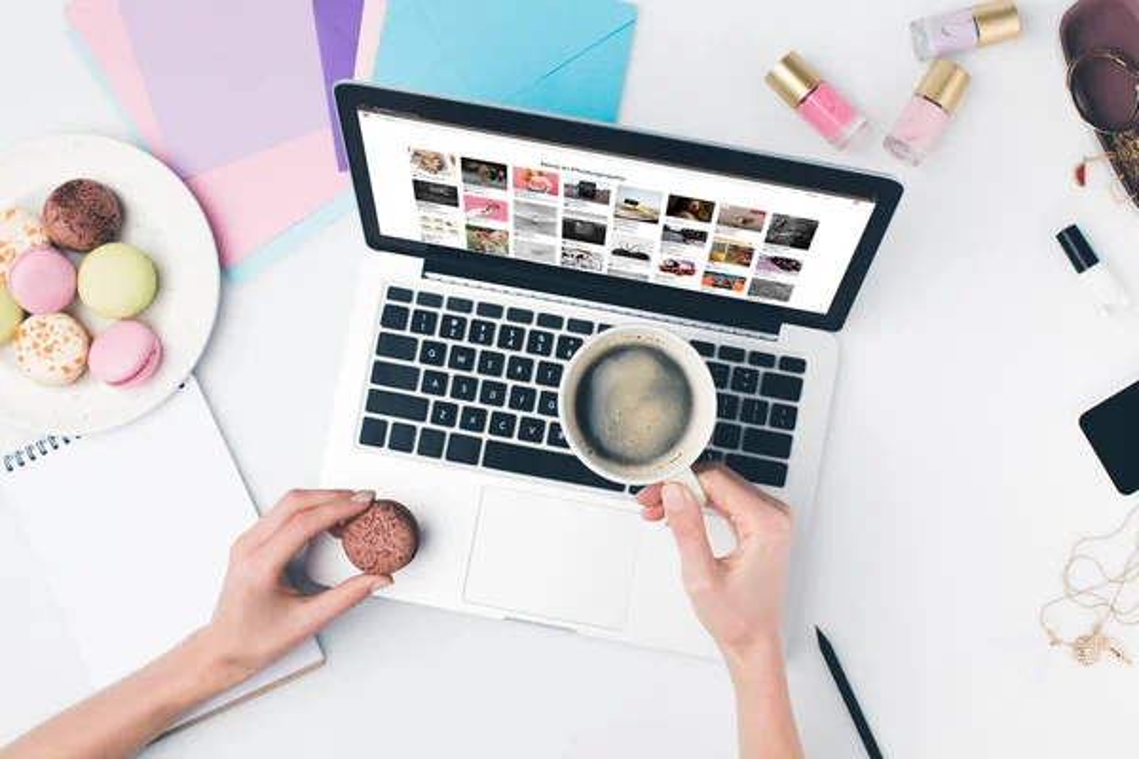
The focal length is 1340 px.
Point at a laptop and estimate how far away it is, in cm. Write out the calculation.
Pixel: (524, 312)
Edges: (314, 579), (781, 158)
Size in pixels = √((781 − 314)² + (579 − 158)²) = 629 px
Physical size ≈ 39.3 cm
Depth = focal length × physical size ÷ size in pixels = 1340 × 39.3 ÷ 629 = 83.7 cm
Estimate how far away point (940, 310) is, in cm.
86.3
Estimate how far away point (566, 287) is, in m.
0.83
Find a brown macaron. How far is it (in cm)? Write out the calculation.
Pixel: (382, 537)
Edges: (346, 555), (418, 522)
Size in pixels = √((418 − 346)² + (555 − 522)²) = 79 px
Physical size ≈ 4.8 cm
Depth = focal length × physical size ÷ size in pixels = 1340 × 4.8 ÷ 79 = 81.4 cm
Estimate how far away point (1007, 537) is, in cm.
85.3
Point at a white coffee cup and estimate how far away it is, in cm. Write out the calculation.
Pixel: (640, 407)
Edges: (600, 333), (701, 505)
Size in pixels = √((701 − 600)² + (505 − 333)²) = 199 px
Physical size ≈ 11.8 cm
Depth = focal length × physical size ÷ size in pixels = 1340 × 11.8 ÷ 199 = 79.5 cm
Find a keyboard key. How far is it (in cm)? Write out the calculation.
Pixel: (541, 465)
Edges: (486, 450), (623, 486)
Size in pixels = √((623 − 486)² + (486 − 450)²) = 142 px
Physical size ≈ 8.8 cm
Depth = focal length × physical size ÷ size in pixels = 1340 × 8.8 ÷ 142 = 83.0 cm
